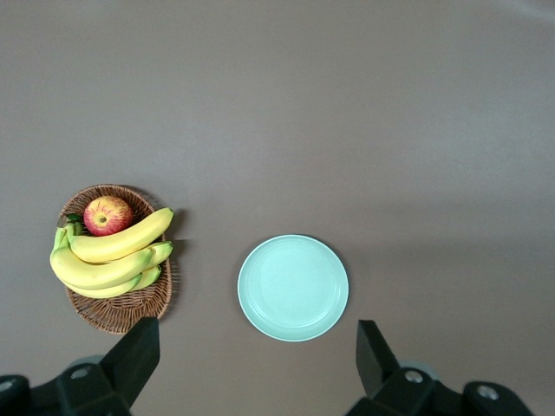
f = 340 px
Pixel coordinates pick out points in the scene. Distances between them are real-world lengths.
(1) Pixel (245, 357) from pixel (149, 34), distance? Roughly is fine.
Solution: About 62 centimeters apart.
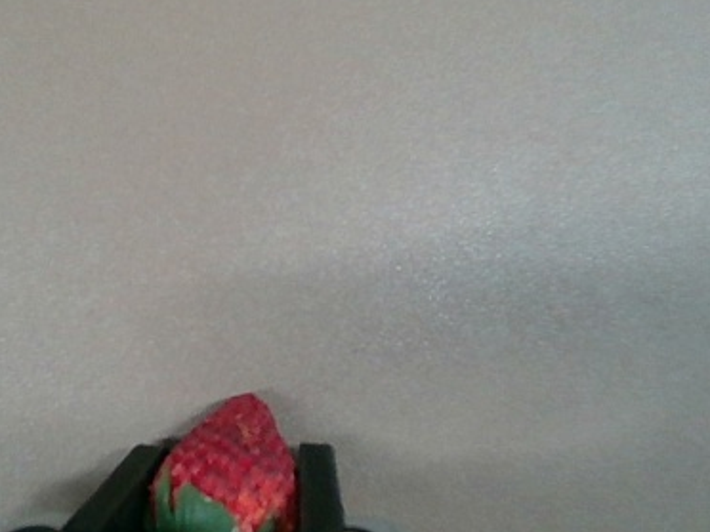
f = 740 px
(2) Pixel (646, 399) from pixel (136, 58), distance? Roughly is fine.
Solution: About 14 centimeters apart.
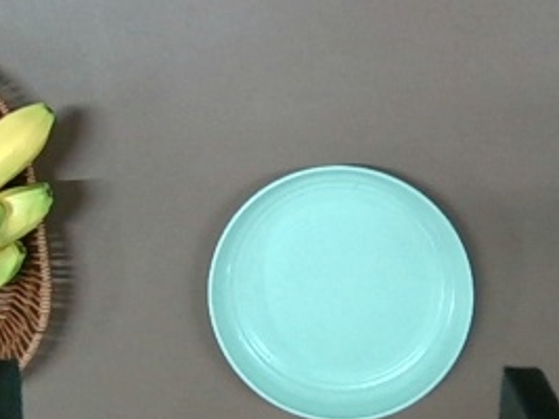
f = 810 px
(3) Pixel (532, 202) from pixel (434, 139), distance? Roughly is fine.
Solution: About 9 centimeters apart.
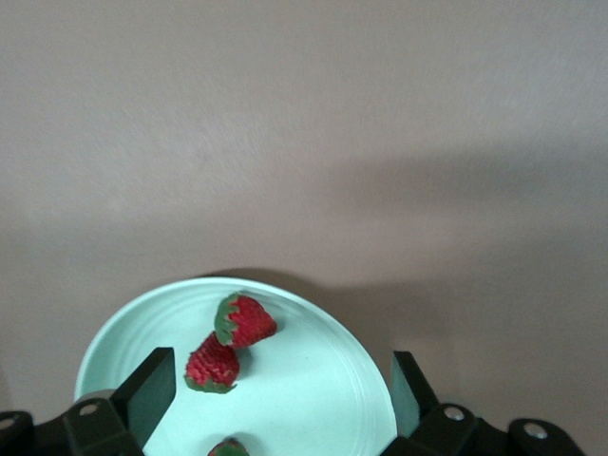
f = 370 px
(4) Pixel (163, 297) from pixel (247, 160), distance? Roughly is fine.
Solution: About 10 centimeters apart.
